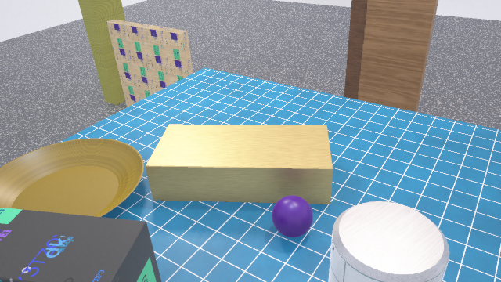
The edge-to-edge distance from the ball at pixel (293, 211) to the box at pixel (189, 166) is 0.023 m.
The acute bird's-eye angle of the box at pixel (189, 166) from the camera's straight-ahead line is 83°.
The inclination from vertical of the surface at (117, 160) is 57°.
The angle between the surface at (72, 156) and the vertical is 57°.
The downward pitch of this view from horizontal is 31°.
